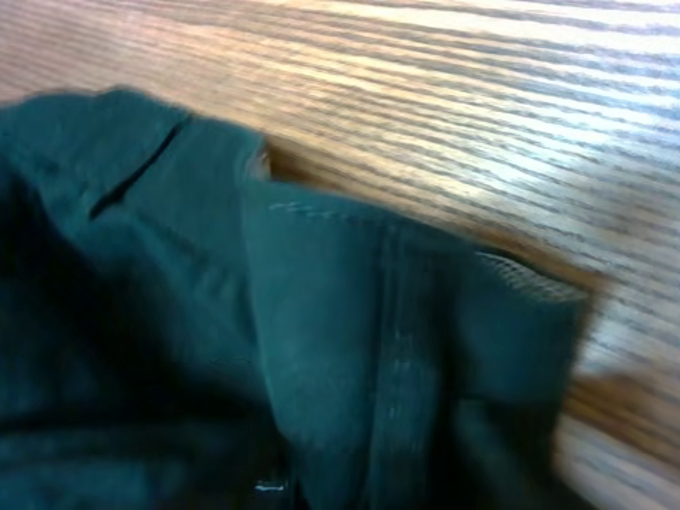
farther target (the point at column 588, row 139, the point at column 234, row 398)	The point at column 234, row 398
the point at column 121, row 29 range from camera	0.201 metres
the point at column 262, row 310 z distance from camera	0.114 metres
the point at column 582, row 346 distance to camera	0.104 metres
sensor-to-point at column 75, row 136 distance	0.186 metres
